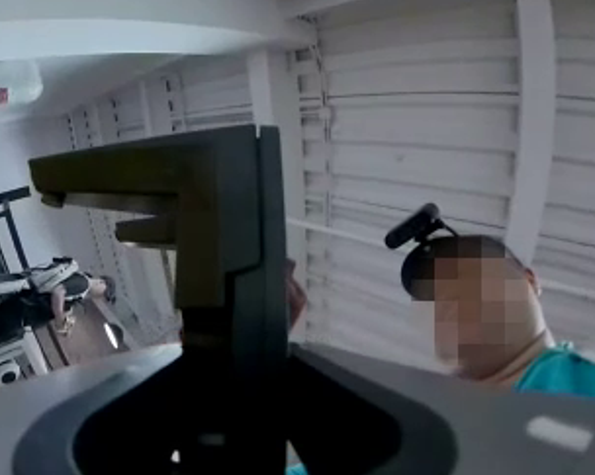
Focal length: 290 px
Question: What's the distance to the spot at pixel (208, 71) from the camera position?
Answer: 8.9 ft.

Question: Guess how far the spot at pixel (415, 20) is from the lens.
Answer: 5.1 ft.

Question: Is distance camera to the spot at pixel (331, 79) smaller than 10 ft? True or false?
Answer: True.

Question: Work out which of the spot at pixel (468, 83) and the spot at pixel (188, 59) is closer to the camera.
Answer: The spot at pixel (468, 83).

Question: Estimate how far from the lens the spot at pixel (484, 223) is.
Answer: 6.0 ft.

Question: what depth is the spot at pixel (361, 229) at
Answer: 7.8 ft.

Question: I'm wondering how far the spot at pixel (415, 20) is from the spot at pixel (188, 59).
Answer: 7.9 ft.

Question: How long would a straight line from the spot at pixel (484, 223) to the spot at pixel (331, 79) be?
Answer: 4.7 ft.

